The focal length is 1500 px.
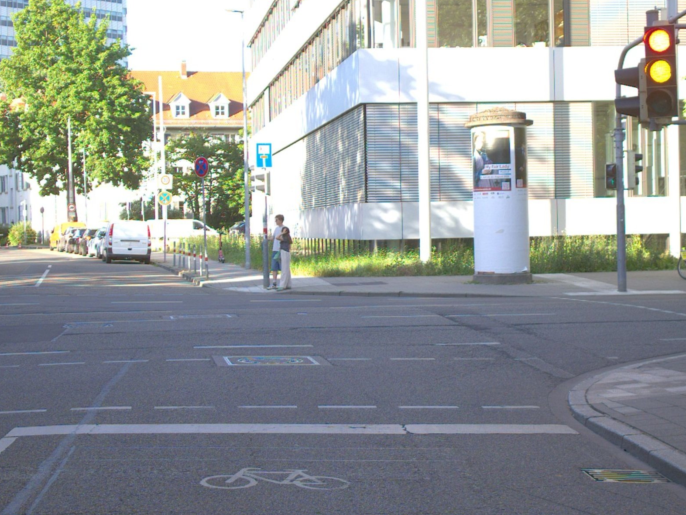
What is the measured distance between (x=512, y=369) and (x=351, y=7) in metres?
37.5

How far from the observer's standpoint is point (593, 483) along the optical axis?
9308 millimetres

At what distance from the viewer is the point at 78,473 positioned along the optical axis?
938 cm

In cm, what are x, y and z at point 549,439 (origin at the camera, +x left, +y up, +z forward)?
(-153, -134, 1116)

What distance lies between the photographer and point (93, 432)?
11.2 meters

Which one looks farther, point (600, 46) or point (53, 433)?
point (600, 46)

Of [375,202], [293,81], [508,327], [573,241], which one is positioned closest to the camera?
[508,327]

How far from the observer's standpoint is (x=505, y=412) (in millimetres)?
12661

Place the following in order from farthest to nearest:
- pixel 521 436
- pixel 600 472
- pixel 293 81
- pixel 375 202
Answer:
1. pixel 293 81
2. pixel 375 202
3. pixel 521 436
4. pixel 600 472

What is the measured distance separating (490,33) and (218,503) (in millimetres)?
40437

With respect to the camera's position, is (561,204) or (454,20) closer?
(561,204)

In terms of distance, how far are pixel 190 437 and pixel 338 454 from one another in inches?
52.1

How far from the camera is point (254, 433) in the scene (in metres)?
11.2

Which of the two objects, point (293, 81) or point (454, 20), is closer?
point (454, 20)

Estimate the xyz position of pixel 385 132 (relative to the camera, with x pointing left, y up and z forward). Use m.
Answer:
(-1.36, 3.90, 47.03)

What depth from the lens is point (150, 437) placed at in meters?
11.0

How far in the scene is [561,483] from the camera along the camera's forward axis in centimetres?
934

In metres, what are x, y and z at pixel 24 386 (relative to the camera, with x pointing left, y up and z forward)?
(3.10, -1.25, 14.51)

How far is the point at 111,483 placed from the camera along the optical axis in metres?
8.96

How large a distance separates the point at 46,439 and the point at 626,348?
30.7 feet

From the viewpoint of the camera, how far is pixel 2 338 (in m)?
20.6

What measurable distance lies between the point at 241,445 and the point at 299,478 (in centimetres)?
123

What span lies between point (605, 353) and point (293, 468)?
8.74 meters
